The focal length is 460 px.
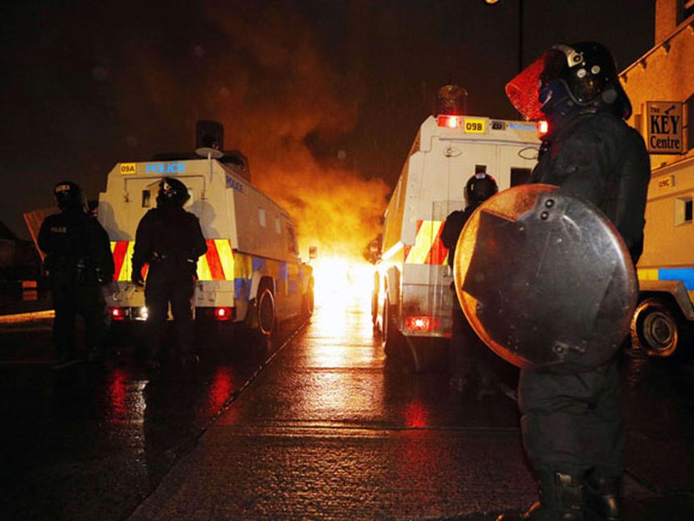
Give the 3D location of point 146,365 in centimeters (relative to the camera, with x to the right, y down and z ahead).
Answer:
(-217, 113, 486)

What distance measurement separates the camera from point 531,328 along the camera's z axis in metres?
1.62

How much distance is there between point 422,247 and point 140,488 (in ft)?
10.0

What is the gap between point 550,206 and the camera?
159 cm

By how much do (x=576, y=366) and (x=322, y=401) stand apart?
8.13ft

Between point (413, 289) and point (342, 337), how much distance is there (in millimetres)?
3519

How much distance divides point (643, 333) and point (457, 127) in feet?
12.8

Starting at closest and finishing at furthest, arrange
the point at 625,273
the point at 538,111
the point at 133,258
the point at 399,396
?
the point at 625,273 < the point at 538,111 < the point at 399,396 < the point at 133,258

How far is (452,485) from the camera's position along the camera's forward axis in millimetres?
2286

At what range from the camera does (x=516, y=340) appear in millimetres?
1656

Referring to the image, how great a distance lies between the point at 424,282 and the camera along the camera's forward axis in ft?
14.2

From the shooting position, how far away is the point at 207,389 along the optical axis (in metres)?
4.05

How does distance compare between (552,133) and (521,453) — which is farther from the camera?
(521,453)

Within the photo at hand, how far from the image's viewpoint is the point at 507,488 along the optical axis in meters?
2.28

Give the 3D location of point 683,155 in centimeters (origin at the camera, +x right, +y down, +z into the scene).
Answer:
(720, -226, 1011)

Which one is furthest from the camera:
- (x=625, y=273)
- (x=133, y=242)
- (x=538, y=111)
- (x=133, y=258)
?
(x=133, y=242)

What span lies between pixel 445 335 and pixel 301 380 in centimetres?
144

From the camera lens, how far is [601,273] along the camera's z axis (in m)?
1.56

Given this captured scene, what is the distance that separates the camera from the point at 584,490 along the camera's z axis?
1.85m

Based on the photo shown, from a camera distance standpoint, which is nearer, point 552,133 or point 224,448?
point 552,133

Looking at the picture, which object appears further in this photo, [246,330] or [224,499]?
[246,330]

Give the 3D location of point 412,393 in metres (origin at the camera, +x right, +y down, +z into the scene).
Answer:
(0.58, 1.18, 4.09)

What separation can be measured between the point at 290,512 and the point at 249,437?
37.4 inches
